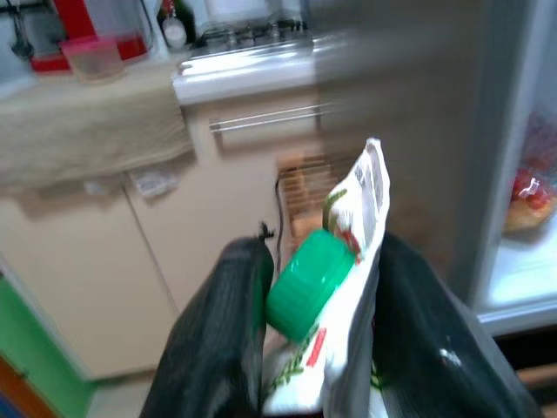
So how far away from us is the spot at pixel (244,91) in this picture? 581 mm.
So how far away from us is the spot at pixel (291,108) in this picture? 611 mm.
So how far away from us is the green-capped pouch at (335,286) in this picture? 78 mm.
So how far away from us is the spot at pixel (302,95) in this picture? 601 mm.
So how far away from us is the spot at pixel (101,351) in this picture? 887 mm.
